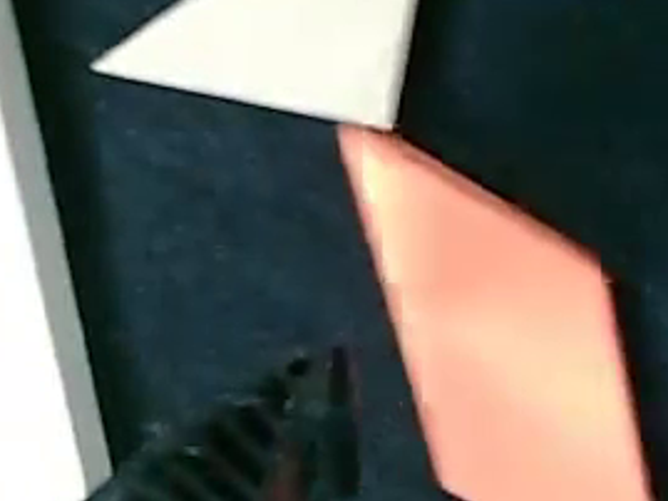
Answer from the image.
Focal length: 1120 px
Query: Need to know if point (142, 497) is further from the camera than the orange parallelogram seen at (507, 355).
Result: no
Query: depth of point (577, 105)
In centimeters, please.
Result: Point (577, 105) sits about 13.1 cm away.
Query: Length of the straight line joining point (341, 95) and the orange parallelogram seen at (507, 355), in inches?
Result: They're about 1.6 in apart.
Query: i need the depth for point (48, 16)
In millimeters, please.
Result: Its depth is about 137 mm.
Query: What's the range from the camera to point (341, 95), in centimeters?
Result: That's 13.2 cm.
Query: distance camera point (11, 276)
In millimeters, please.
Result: Depth: 148 mm.
